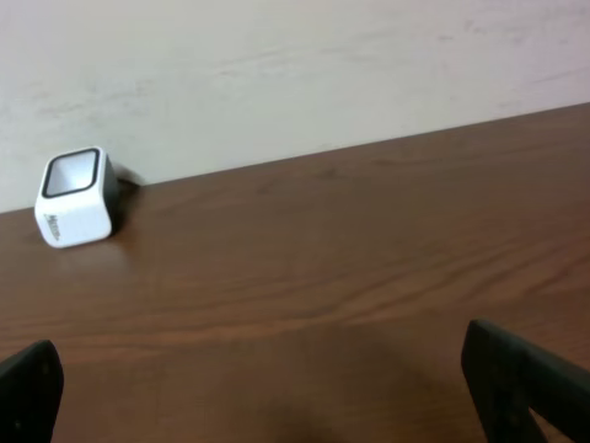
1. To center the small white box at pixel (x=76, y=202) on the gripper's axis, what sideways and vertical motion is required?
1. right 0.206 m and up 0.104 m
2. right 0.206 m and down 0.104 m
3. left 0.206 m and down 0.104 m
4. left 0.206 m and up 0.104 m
3. left 0.206 m and down 0.104 m
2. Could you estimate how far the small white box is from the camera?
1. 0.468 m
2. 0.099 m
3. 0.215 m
1. 0.468 m
